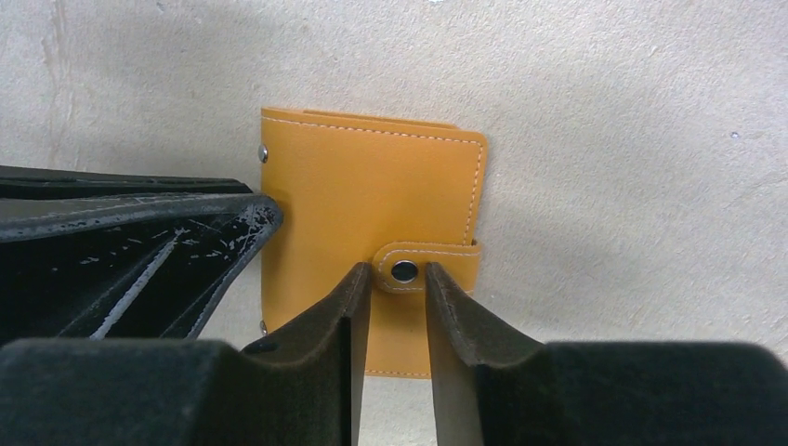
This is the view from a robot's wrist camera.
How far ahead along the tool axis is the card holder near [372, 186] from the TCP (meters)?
0.020 m.
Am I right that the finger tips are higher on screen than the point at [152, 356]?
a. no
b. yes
b
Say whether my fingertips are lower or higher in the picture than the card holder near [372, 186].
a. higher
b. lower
b
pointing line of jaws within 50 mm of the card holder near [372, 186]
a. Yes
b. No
a
